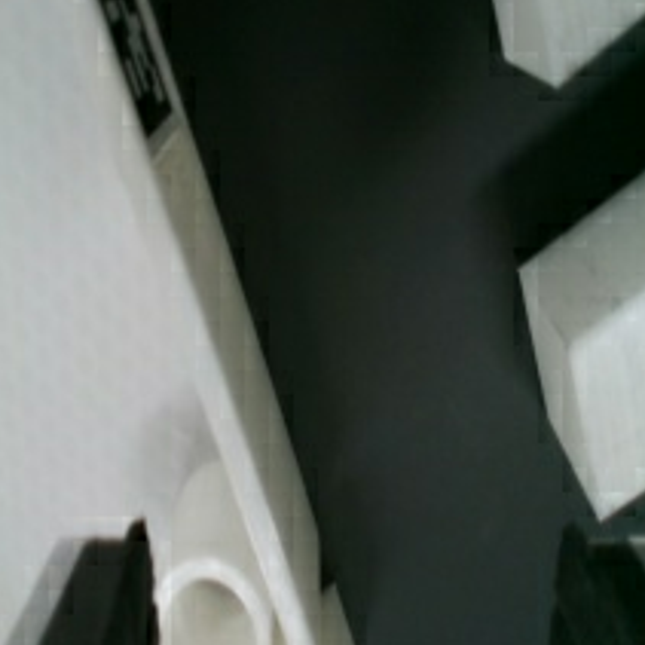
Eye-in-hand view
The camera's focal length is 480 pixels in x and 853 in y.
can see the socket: Yes
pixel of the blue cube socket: Not found
